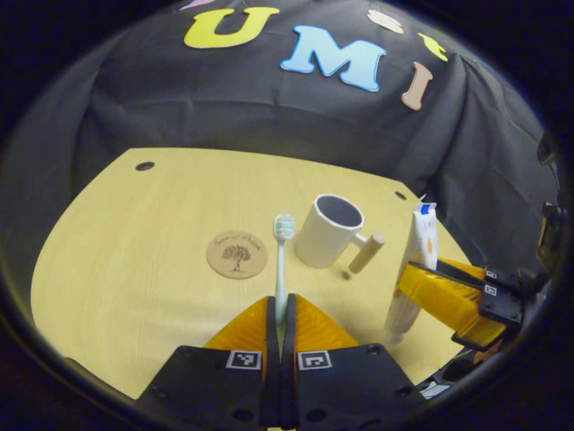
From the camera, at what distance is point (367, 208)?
0.533 m

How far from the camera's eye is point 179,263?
0.825 feet

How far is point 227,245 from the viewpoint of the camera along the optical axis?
30.5 centimetres

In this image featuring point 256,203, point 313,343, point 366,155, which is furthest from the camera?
point 366,155

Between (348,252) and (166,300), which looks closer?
(166,300)

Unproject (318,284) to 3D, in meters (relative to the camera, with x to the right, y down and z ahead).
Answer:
(0.052, 0.126, 0.290)

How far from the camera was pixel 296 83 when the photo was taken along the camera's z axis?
21.17 inches

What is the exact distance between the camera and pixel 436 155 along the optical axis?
762 millimetres

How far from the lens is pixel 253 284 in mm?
262

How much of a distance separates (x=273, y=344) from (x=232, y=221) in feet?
1.000

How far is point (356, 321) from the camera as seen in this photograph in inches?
9.55

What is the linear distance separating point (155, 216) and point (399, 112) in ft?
3.111

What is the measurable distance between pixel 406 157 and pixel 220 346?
1016 mm

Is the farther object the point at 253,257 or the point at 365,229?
the point at 365,229

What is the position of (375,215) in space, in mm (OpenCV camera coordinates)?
(258, -2, 515)

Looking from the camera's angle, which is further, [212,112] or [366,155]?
[366,155]

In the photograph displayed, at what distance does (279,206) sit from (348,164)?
50.8cm

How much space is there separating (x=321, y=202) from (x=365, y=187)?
437 millimetres

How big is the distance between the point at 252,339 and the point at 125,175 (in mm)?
574

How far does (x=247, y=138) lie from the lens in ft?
2.169

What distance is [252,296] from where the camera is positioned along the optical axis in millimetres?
245

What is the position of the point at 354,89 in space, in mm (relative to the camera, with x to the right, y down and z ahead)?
(262, -552, 555)

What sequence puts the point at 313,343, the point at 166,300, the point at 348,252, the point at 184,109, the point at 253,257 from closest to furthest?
the point at 313,343 < the point at 166,300 < the point at 253,257 < the point at 348,252 < the point at 184,109
